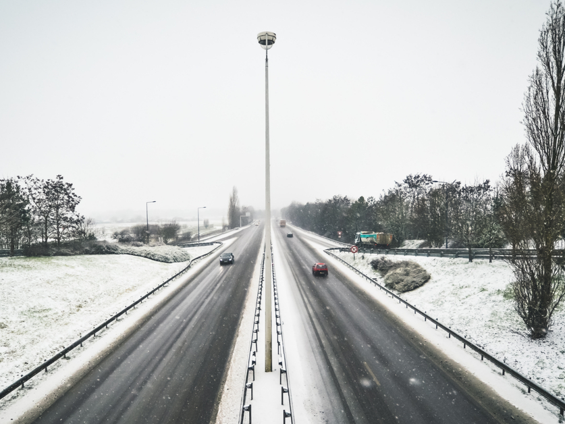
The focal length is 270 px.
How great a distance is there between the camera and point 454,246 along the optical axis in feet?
134

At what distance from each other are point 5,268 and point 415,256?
127ft

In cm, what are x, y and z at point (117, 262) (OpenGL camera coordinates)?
(-1940, -589, -3038)

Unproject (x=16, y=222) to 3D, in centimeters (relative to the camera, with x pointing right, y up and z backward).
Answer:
(-3132, -127, -2976)

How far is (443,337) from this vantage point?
1485 centimetres

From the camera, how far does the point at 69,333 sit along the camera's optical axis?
14.3 m

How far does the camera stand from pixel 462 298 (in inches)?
766

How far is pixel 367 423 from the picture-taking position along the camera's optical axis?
27.8 ft

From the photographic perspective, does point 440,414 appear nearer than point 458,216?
Yes

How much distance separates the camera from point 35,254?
95.1 ft

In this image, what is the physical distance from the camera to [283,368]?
1027cm

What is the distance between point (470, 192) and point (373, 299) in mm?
41613

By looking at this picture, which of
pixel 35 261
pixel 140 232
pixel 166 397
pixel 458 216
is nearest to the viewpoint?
pixel 166 397

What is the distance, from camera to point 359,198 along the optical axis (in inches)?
2667

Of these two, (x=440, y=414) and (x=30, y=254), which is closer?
(x=440, y=414)

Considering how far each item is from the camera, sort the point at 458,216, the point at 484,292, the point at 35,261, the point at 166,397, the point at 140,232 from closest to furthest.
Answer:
1. the point at 166,397
2. the point at 484,292
3. the point at 35,261
4. the point at 458,216
5. the point at 140,232

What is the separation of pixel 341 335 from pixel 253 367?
20.7 ft

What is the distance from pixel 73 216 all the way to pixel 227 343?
112 ft

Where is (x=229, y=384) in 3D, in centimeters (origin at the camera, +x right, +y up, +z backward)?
(-208, -660, -1030)

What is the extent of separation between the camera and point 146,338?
46.4 feet

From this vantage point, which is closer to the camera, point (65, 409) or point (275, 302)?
point (65, 409)

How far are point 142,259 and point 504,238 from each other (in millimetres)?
38942

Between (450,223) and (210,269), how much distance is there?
3169 cm
